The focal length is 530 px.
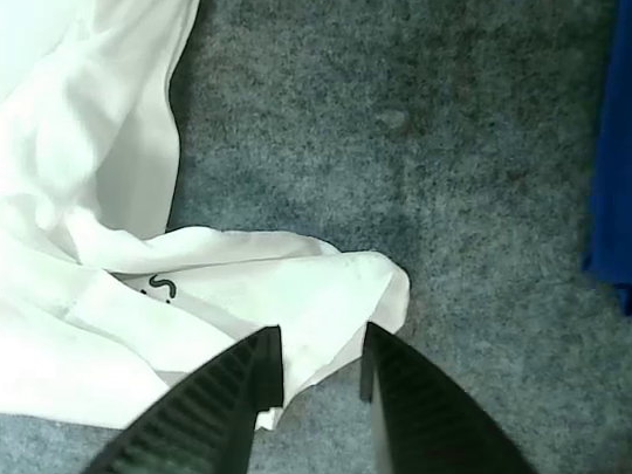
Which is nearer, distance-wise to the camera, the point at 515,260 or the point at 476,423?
the point at 476,423

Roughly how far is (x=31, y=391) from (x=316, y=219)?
4.38 inches

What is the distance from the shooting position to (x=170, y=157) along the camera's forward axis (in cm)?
19.9

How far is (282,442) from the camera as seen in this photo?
0.231m

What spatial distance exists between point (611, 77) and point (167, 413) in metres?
0.178

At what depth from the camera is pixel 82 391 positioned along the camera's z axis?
0.163 metres

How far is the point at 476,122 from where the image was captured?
191 mm

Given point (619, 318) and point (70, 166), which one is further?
point (619, 318)

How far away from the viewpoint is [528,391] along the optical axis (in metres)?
0.216

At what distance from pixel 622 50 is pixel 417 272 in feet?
0.336

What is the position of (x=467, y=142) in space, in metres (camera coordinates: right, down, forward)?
(0.055, -0.034, 0.193)

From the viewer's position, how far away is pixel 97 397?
0.167m

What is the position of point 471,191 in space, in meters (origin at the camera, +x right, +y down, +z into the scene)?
(0.058, -0.017, 0.197)

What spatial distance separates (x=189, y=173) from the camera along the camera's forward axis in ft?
0.668

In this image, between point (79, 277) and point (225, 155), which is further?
point (225, 155)

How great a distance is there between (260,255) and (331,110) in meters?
0.059

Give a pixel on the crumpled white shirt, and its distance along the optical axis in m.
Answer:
(57,205), 0.167 m

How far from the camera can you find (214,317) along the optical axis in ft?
0.643
